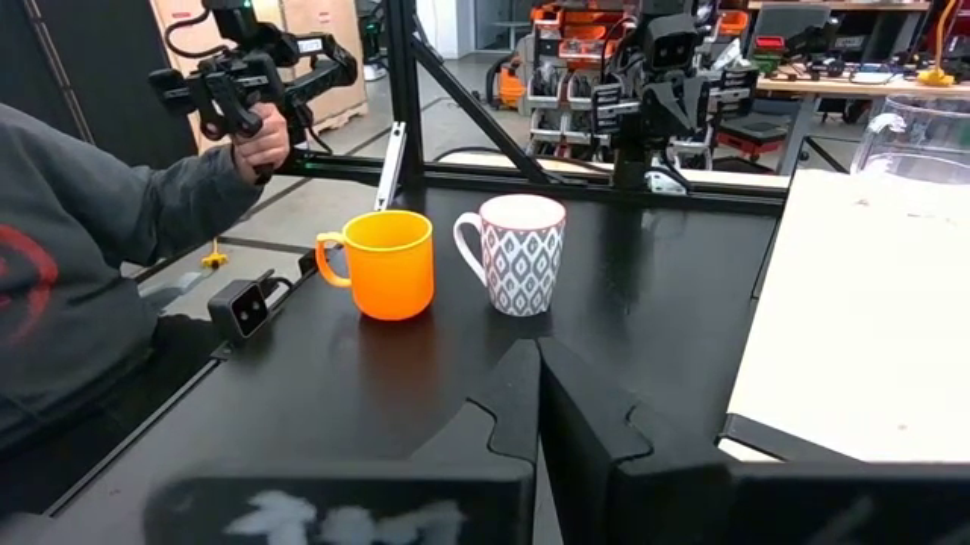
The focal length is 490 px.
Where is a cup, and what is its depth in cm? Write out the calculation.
Position in the image: (517, 221)
Endpoints: (509, 196), (509, 314)
Size in the image = 314 - 196 = 118 px
True size ≈ 11.9 cm
Distance = focal length × true size / size in the image = 490 × 11.9 / 118 = 49.4 cm
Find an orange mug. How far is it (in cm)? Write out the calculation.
Position in the image: (385, 236)
Endpoints: (372, 213), (377, 318)
Size in the image = √((377 - 372)² + (318 - 213)²) = 105 px
True size ≈ 10.7 cm
Distance = focal length × true size / size in the image = 490 × 10.7 / 105 = 49.9 cm
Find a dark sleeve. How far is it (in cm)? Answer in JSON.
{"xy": [149, 212], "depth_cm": 65.7}
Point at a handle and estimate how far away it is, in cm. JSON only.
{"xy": [470, 218], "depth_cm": 48.4}
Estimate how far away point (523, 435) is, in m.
0.063
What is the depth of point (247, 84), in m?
0.531
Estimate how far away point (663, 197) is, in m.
0.723
